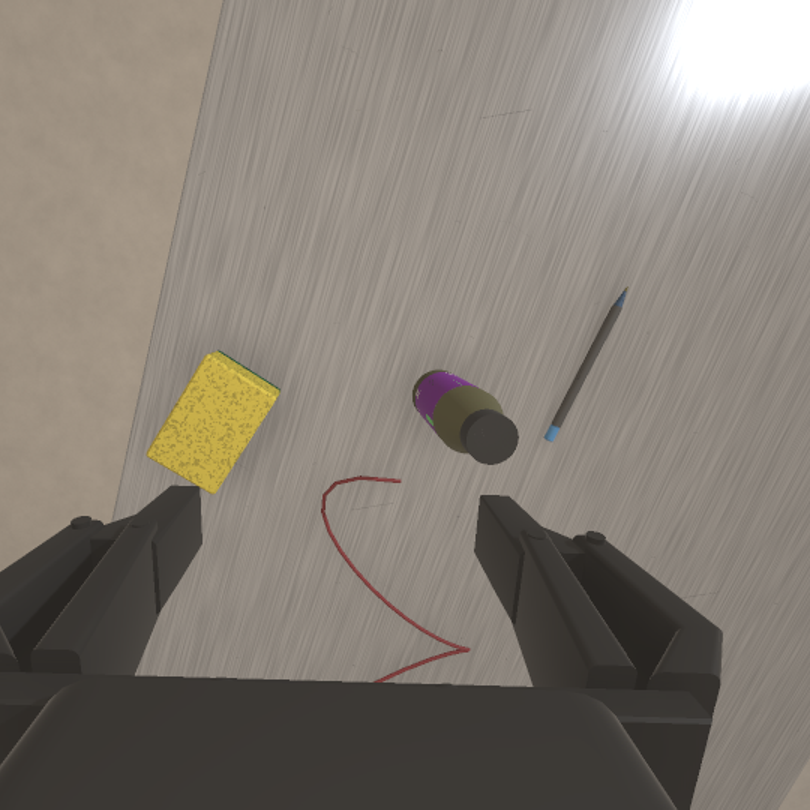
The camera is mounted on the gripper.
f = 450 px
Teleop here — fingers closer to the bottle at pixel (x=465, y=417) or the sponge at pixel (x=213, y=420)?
the bottle
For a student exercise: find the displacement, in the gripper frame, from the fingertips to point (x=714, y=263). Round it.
right by 31 cm, then up by 10 cm, then forward by 25 cm
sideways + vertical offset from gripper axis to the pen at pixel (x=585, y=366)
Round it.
right by 20 cm, then up by 2 cm
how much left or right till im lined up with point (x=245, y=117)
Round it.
left by 7 cm
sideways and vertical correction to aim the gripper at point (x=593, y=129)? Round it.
right by 19 cm, then up by 20 cm
